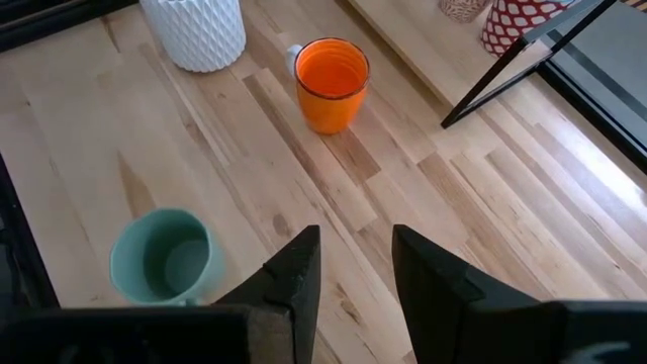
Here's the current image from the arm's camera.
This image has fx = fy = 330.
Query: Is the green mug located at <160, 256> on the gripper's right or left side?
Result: Left, judging by the image.
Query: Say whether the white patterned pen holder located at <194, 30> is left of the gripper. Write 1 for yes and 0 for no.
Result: 1
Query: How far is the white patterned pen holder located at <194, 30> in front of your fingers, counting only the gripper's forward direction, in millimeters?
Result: Estimated 355 mm.
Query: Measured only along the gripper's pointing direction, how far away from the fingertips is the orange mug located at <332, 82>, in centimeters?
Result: Looks like 34.9 cm.
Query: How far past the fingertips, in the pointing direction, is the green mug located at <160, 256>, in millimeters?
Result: The green mug located at <160, 256>: 215 mm.
